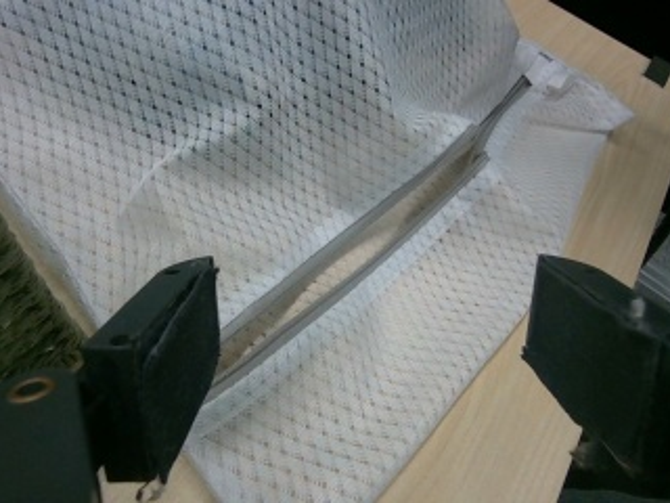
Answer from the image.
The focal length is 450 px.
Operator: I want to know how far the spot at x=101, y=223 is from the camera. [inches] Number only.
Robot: 8
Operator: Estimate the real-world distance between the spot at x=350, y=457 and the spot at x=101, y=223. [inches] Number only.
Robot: 6
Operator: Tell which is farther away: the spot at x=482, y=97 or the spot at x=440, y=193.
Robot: spot at x=482, y=97
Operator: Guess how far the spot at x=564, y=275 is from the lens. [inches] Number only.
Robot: 3
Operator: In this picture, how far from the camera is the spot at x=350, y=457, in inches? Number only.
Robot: 7
